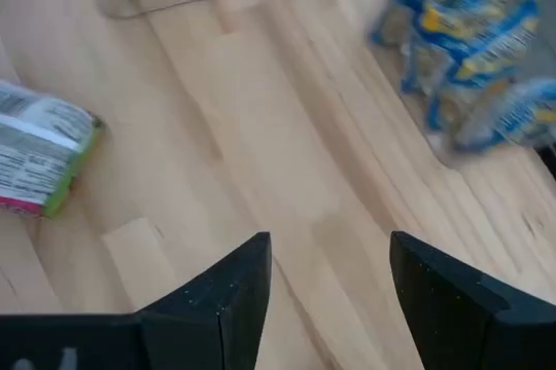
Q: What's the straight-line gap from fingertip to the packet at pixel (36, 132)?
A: around 0.297 m
